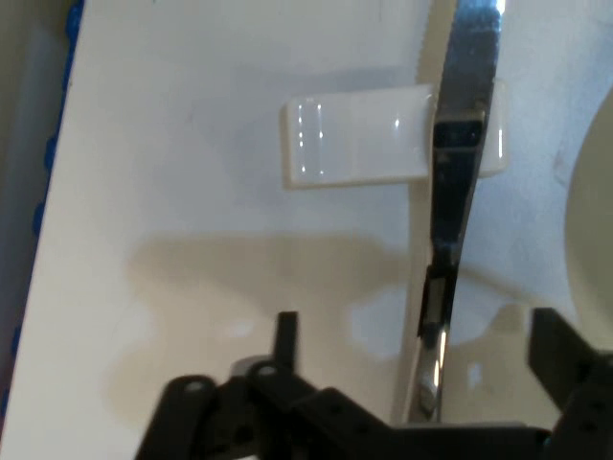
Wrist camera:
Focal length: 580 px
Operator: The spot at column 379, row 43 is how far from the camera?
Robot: It's 20.7 centimetres away.
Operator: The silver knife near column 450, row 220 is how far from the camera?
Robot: It's 19.5 centimetres away.
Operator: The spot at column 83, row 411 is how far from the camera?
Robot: It's 22.8 centimetres away.
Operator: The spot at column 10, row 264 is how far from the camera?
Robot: It's 54.7 centimetres away.
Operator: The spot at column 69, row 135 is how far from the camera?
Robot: It's 22.0 centimetres away.
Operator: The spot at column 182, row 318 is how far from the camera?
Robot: It's 22.1 centimetres away.
